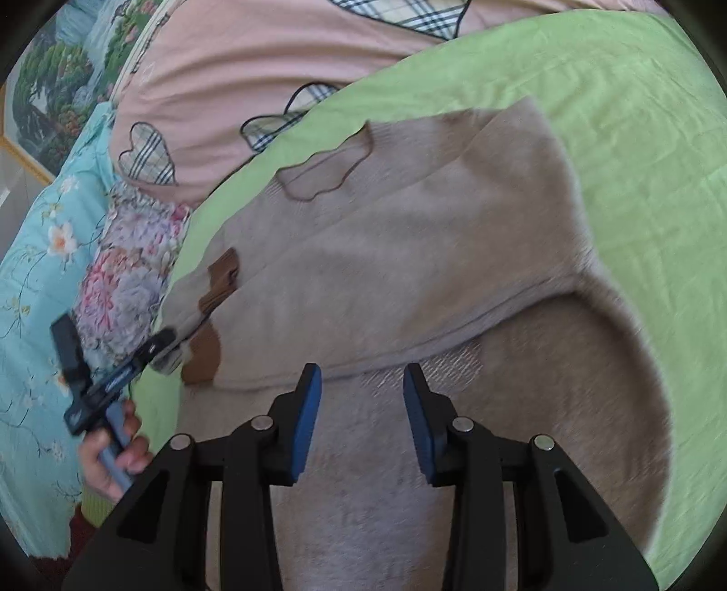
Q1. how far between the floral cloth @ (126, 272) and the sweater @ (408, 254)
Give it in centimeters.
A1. 62.0 cm

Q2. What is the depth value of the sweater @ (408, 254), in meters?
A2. 0.199 m

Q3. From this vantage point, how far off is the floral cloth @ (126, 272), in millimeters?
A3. 464 mm

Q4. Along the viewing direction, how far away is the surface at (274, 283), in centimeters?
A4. 27.6 cm

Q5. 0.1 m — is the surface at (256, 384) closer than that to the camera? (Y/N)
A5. N

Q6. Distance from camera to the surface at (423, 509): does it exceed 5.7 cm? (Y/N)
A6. Y

